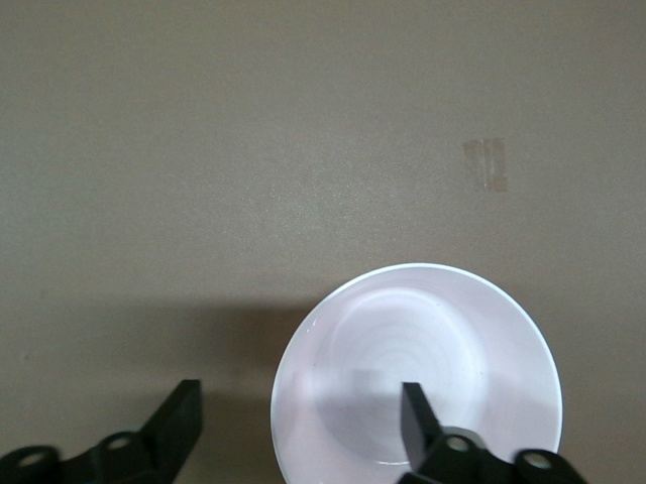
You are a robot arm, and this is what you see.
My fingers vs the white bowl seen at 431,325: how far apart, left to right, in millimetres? Probably 63 millimetres right.
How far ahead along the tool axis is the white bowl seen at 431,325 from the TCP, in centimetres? Around 3.4 centimetres to go.
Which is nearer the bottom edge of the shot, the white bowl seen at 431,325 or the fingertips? The fingertips are closer to the bottom edge than the white bowl seen at 431,325.
